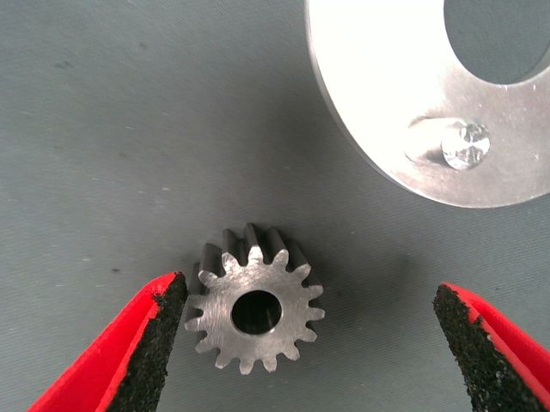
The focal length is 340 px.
- proximity winner point [390, 308] vs the gear at [253, 312]: The gear at [253, 312]
- proximity winner point [516, 51] vs point [45, 104]: Point [45, 104]
- true distance the gear at [253, 312] to point [488, 123]: 0.102 m
- direct distance point [390, 308]–point [286, 320]: 0.052 m
- distance between point [45, 104] and point [516, 51]: 0.156 m
- direct distance point [191, 253]–point [290, 206]: 0.037 m
